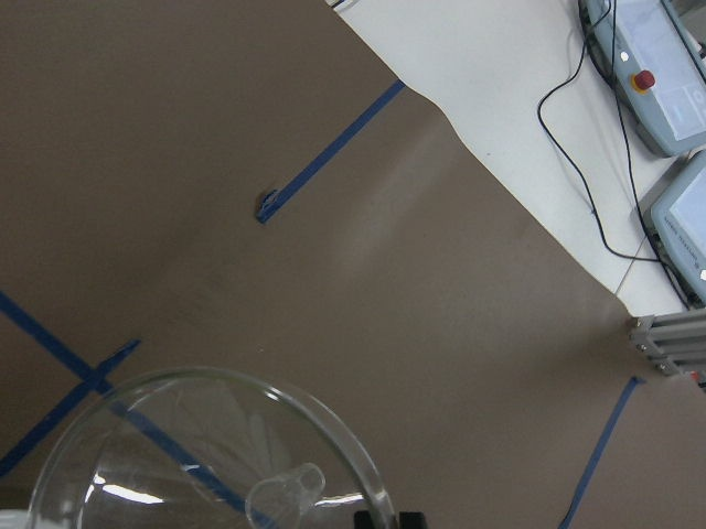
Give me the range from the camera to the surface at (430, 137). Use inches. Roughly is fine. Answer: 20 in
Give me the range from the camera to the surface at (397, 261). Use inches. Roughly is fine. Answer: 19 in
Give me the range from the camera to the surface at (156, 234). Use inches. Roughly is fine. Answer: 16 in
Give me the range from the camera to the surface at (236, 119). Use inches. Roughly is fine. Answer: 18 in
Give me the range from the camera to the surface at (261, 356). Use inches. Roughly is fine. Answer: 16 in
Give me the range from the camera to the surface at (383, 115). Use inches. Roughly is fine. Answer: 20 in
